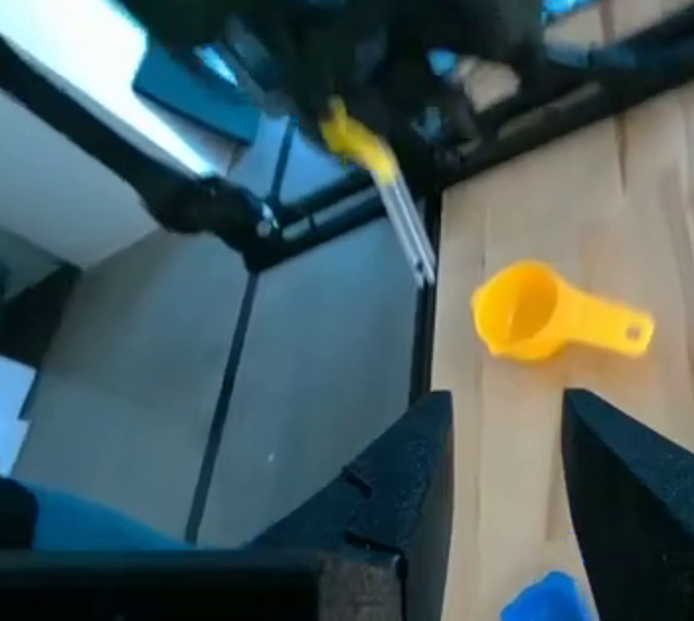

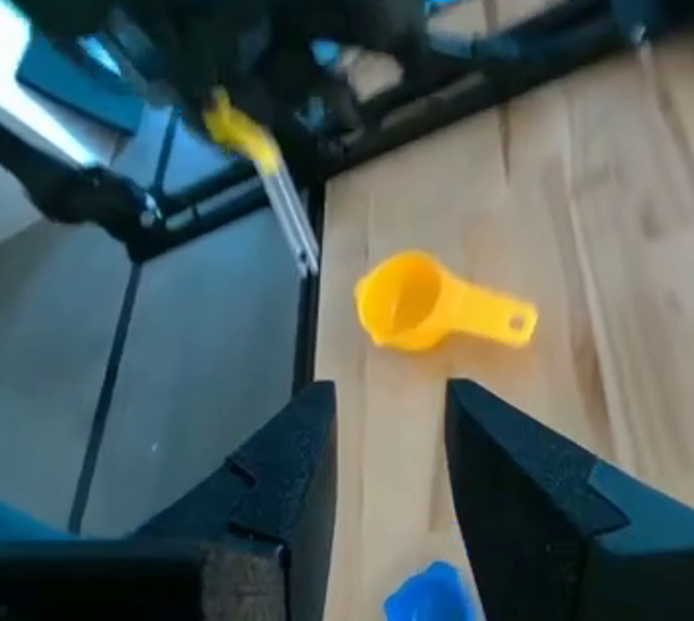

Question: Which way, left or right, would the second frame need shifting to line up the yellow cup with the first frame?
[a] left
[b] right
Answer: b

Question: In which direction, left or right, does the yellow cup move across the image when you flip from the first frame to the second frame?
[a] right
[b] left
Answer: b

